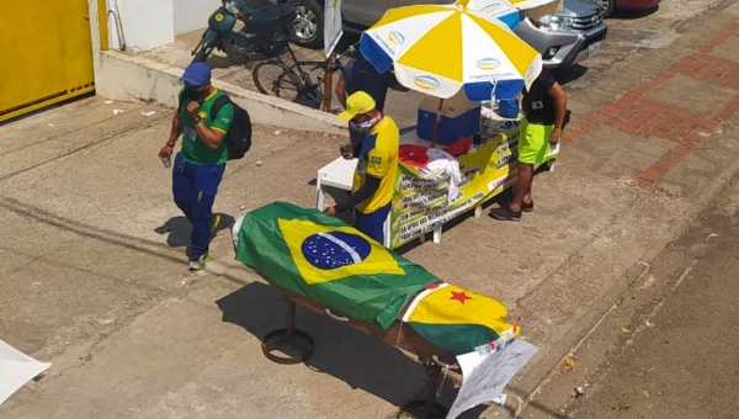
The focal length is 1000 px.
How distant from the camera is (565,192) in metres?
10.1

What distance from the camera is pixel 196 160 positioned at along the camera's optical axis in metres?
7.72

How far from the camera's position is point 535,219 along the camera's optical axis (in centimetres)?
946

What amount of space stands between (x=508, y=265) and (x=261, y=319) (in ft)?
7.58

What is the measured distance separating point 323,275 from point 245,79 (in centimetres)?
640

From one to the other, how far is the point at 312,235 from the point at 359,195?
0.87m

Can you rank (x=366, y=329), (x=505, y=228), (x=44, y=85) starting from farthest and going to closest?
(x=44, y=85) → (x=505, y=228) → (x=366, y=329)

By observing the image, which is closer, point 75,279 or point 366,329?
point 366,329

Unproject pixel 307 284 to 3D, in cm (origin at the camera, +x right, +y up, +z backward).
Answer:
(-40, -47, -634)

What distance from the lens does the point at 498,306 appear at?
6062 mm

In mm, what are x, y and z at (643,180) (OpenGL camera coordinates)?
(2912, 308, -10594)

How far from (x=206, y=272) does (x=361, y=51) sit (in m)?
2.32

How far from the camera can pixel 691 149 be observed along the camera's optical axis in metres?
11.5

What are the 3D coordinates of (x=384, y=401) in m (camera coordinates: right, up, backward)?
(0.10, -1.27, -6.61)

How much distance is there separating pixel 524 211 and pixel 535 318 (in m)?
1.98

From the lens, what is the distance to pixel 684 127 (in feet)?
39.6

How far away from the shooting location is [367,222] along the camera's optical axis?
7.68 metres

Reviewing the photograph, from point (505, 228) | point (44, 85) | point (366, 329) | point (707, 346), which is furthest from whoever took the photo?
point (44, 85)

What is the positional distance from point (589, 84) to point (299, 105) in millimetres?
4074

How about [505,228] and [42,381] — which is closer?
[42,381]

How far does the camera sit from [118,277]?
795cm

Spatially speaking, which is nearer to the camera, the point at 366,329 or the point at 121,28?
the point at 366,329

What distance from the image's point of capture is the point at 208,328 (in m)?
7.30
